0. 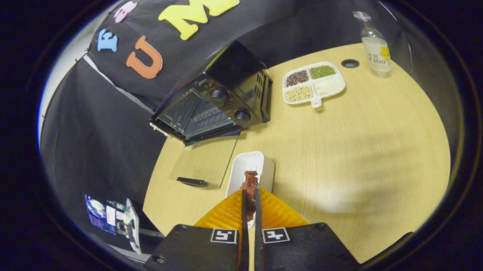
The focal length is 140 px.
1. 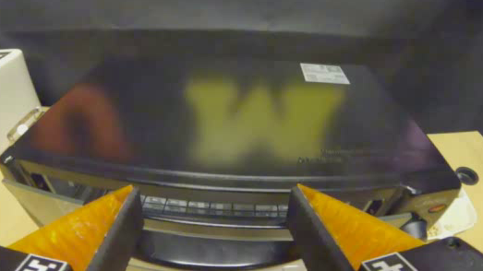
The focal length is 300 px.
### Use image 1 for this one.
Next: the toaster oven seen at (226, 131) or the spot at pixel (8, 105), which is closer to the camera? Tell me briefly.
The toaster oven seen at (226, 131) is closest.

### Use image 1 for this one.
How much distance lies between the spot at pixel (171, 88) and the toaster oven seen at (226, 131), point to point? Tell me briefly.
Around 8.9 cm, point to point.

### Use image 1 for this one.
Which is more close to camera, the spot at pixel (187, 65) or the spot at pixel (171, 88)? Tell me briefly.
The spot at pixel (171, 88) is in front.

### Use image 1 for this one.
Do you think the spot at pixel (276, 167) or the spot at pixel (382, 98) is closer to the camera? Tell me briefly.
That would be the spot at pixel (276, 167).

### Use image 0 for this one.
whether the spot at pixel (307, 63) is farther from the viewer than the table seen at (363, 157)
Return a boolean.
true

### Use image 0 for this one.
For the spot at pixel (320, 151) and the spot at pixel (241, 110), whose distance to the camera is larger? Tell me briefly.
The spot at pixel (241, 110) is the farther one.

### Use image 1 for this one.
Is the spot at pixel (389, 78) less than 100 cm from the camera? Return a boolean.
true

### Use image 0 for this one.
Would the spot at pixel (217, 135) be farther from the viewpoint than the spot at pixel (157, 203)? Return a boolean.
false

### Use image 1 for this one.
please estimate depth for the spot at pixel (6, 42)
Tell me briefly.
49.4 cm.

